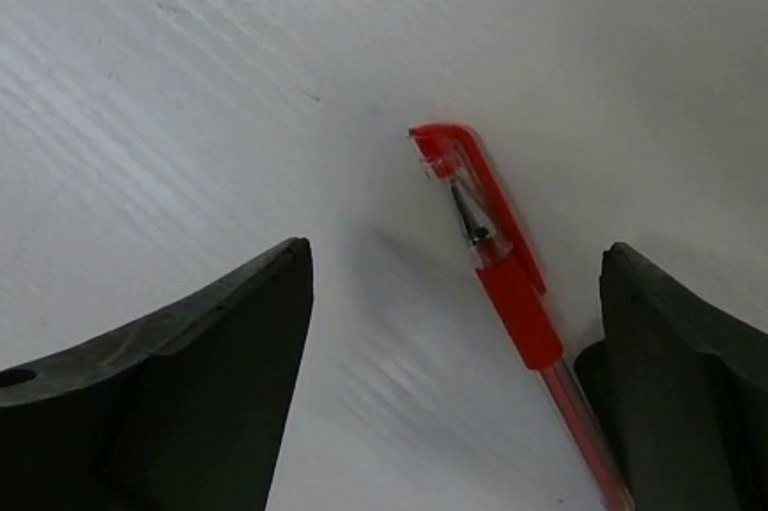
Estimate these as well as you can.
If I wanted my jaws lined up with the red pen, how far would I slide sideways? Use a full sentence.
The sideways correction needed to align the end effector with the red pen is 0.001 metres left.

